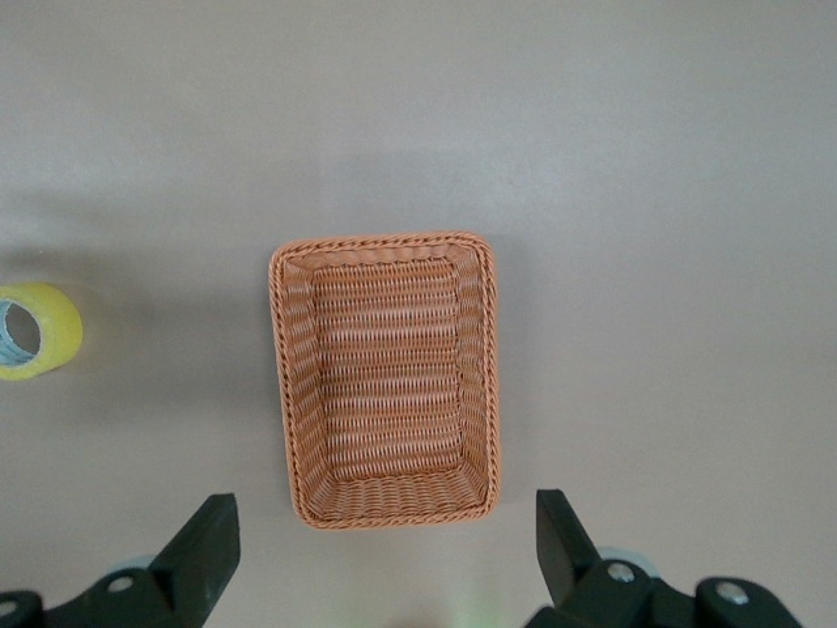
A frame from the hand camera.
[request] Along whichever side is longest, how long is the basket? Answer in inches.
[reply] around 13.3 in
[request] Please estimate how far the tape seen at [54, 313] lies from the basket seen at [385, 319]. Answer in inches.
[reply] around 14.9 in
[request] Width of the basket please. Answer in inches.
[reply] around 9.5 in
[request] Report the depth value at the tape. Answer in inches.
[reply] around 22.6 in
